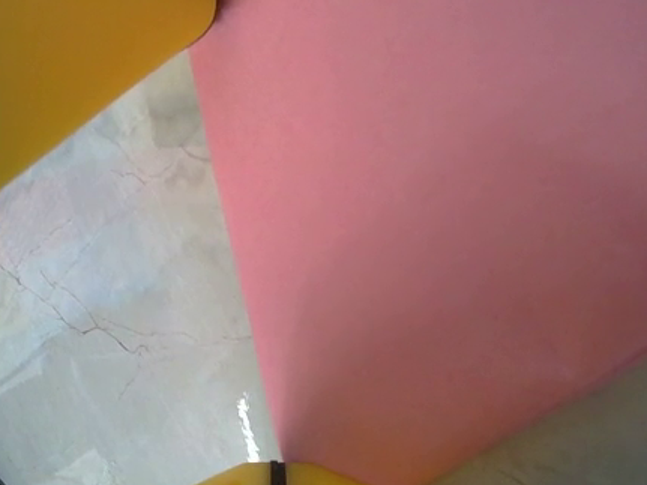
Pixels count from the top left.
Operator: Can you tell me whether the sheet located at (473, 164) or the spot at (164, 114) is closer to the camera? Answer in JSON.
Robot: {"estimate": "sheet located at (473, 164)"}
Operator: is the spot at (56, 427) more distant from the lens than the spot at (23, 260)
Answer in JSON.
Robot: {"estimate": true}
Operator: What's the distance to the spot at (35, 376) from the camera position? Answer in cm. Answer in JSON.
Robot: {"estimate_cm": 17.0}
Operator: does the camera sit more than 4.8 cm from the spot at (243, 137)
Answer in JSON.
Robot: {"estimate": true}
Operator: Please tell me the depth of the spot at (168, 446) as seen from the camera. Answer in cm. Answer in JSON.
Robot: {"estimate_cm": 12.3}
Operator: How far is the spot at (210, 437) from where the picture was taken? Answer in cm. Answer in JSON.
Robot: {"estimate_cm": 10.8}
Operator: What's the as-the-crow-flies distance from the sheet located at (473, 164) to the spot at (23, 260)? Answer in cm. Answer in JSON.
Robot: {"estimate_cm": 12.5}
